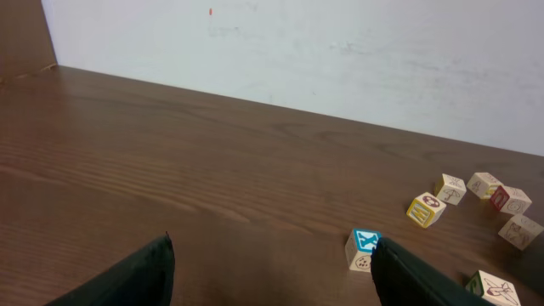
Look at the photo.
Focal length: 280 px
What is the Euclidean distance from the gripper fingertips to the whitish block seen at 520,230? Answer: 40.2 cm
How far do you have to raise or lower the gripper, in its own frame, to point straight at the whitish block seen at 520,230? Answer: 16.5 cm down
